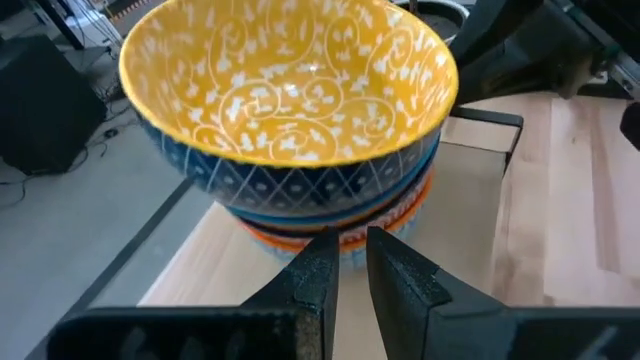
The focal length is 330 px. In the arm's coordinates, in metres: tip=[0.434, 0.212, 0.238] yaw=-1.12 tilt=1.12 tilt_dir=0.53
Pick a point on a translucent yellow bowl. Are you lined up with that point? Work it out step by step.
Translucent yellow bowl: at (283, 88)
Where the gripper would land if lowered straight down: (372, 333)
Offset right in the image ~ -0.034 m
Offset up in the image ~ 0.107 m
Image right, in the arm's axes = (cos(yaw), sin(yaw)) = (cos(-1.12), sin(-1.12)) = (0.436, -0.900)
Image up, in the arm's axes = (-sin(yaw), cos(yaw)) = (0.900, 0.436)
Move = offset right * image right + offset up * image up = -0.034 * (0.436, -0.900) + 0.107 * (0.900, 0.436) = (0.081, 0.077) m
Goal = tip + move = (0.434, 0.212) + (0.081, 0.077) = (0.515, 0.289) m
Length of the move = sqrt(0.081**2 + 0.077**2) = 0.112 m
Lined up (within 0.02 m)? 0.112 >= 0.02, so no
